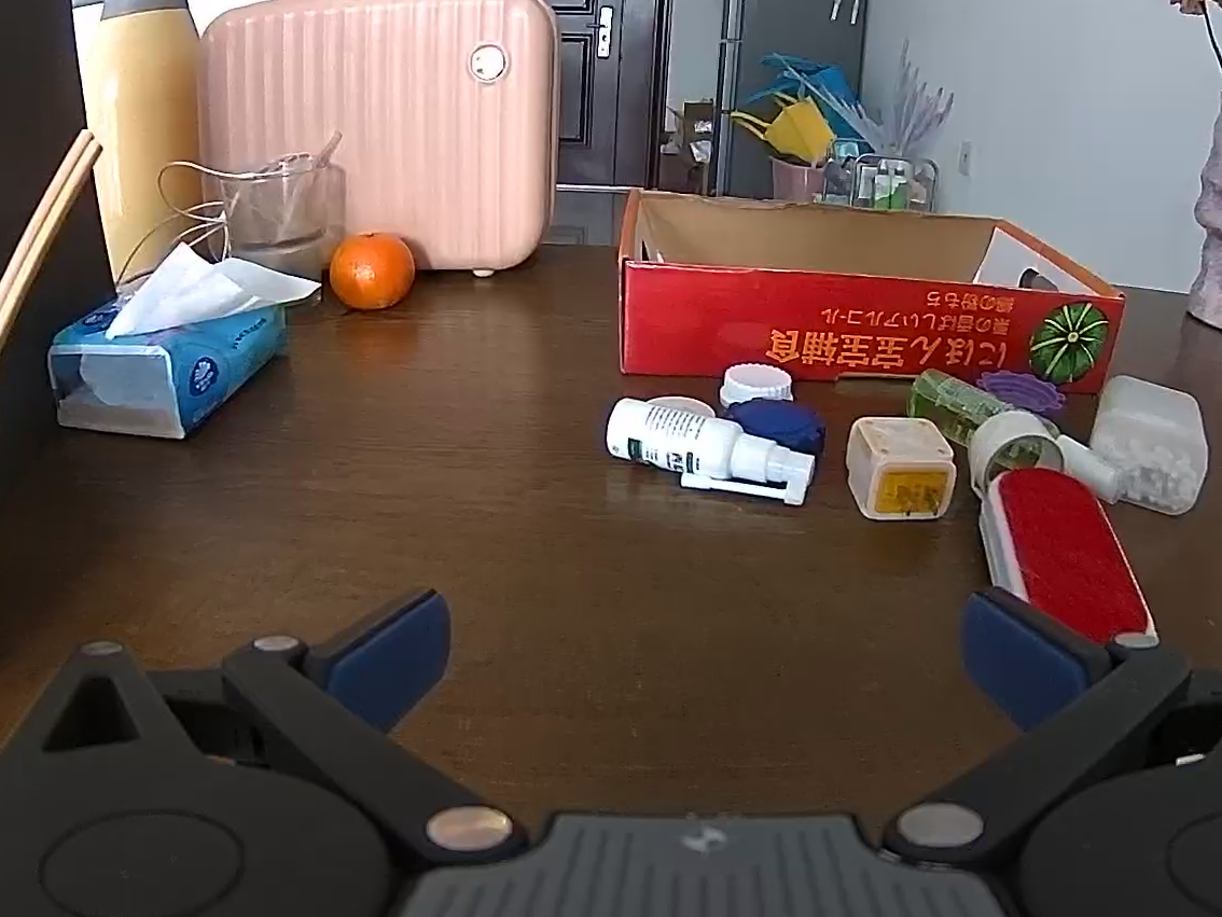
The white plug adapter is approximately 5 centimeters in width.
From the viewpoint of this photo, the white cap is 44 centimeters away.
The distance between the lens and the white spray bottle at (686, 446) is 37 centimeters.
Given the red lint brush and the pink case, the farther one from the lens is the pink case.
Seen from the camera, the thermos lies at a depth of 53 centimeters.
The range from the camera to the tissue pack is 34 centimeters.
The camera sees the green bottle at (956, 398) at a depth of 41 centimeters.
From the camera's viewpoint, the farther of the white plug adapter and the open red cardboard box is the open red cardboard box.
